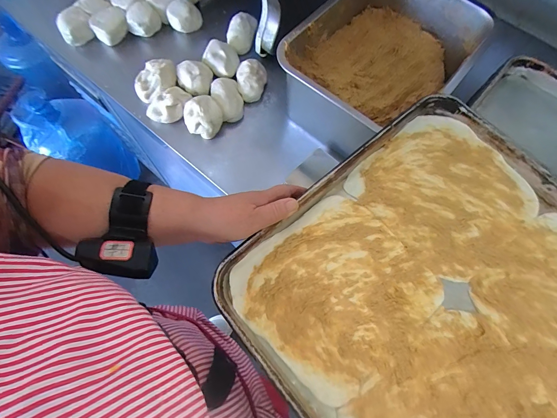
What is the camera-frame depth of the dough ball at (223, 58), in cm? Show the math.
Edge pixels: (207, 45), (235, 74)
Real size across the view ≈ 8.6 cm
Size in pixels = √((235 − 207)² + (74 − 45)²) = 40 px
Focal length ≈ 300 px
Distance from the camera = focal length × real size ÷ size in pixels = 300 × 8.6 ÷ 40 = 64.5 cm
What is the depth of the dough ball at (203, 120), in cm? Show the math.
Edge pixels: (205, 95), (205, 139)
Real size across the view ≈ 8.7 cm
Size in pixels = 139 − 95 = 44 px
Distance from the camera = focal length × real size ÷ size in pixels = 300 × 8.7 ÷ 44 = 59.3 cm
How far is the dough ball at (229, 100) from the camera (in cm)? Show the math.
Edge pixels: (219, 77), (236, 122)
Real size across the view ≈ 9.7 cm
Size in pixels = √((236 − 219)² + (122 − 77)²) = 48 px
Distance from the camera = focal length × real size ÷ size in pixels = 300 × 9.7 ÷ 48 = 60.6 cm
